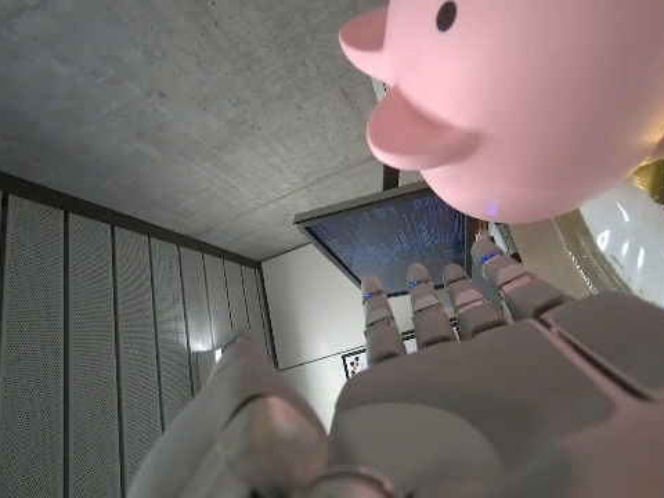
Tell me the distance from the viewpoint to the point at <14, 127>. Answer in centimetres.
Estimated at 117.2 centimetres.
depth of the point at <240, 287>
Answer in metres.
Maybe 2.449 metres.
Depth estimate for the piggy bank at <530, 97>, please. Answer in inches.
Estimated at 3.7 inches.
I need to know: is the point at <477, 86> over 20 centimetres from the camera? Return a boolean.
false
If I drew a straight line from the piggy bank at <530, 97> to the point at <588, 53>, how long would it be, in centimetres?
It comes to 1.6 centimetres.
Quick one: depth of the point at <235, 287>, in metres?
Maybe 2.409 metres.
